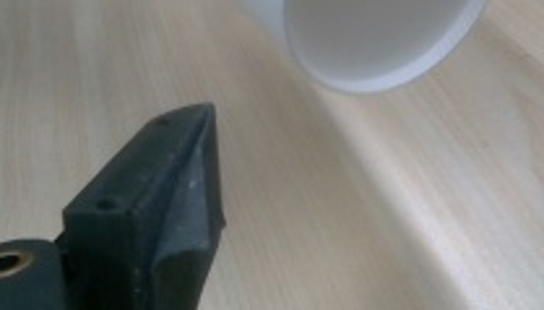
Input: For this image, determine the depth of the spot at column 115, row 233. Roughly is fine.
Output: approx. 3 in
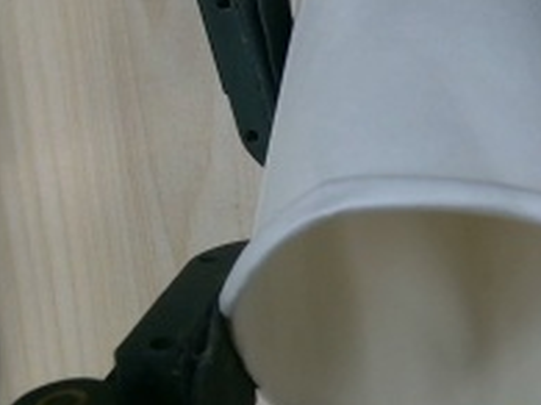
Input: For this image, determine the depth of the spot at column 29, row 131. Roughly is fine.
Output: approx. 9 in
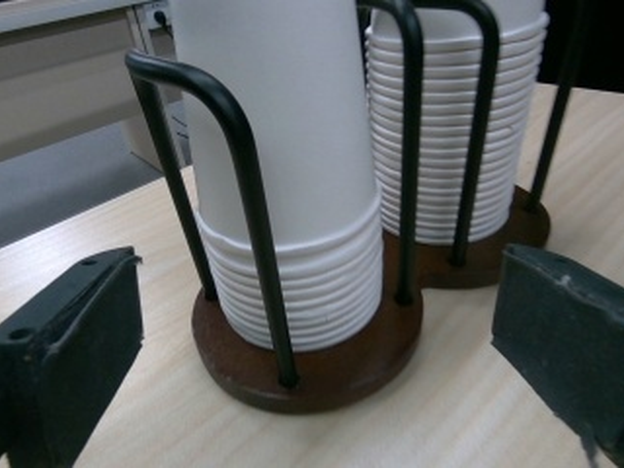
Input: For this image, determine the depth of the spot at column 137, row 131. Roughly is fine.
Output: approx. 66 in
